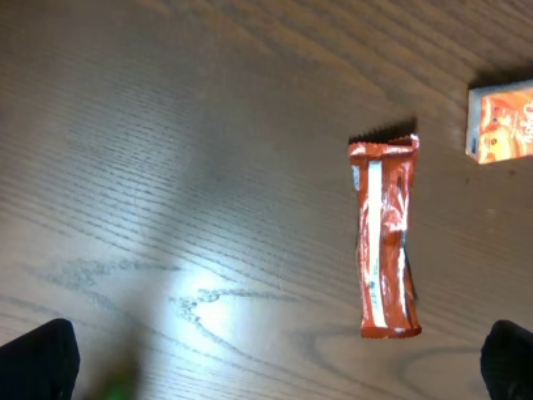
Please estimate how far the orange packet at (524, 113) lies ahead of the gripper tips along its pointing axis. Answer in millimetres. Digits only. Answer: 221
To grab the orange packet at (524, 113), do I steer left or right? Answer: right
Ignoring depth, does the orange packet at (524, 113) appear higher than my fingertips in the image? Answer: yes
